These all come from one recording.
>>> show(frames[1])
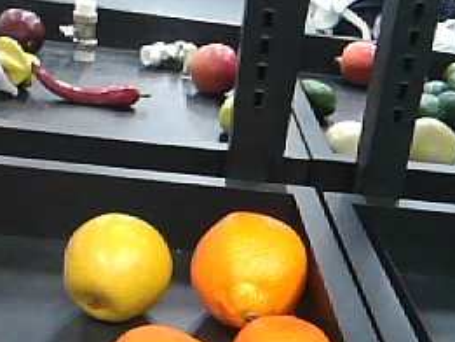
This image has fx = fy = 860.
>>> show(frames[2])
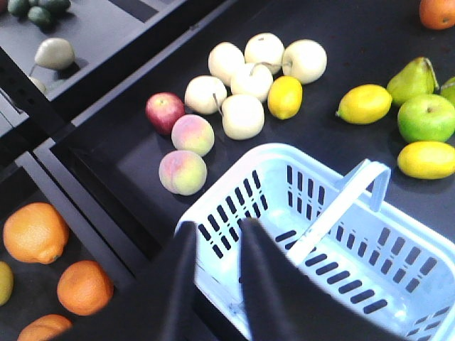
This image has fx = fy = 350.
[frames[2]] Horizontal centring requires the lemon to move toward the left.
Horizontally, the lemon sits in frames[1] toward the left.
